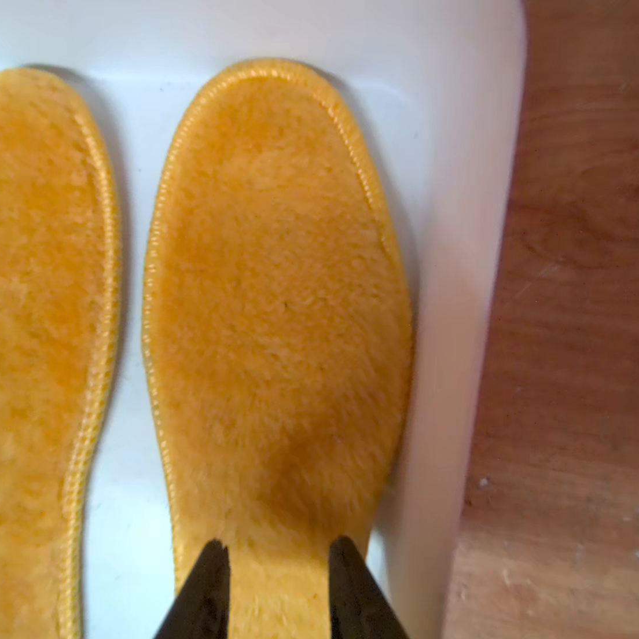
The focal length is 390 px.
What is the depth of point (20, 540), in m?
0.131
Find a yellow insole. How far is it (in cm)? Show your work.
Position in the image: (279, 314)
Edges: (148, 379), (410, 374)
Size in the image = sqrt((410 - 148)^2 + (379 - 374)^2) = 262 px
Physical size ≈ 7.8 cm
Distance from the camera = focal length * physical size / size in the image = 390 * 7.8 / 262 = 11.6 cm
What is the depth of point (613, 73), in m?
0.107
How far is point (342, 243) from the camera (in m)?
0.110
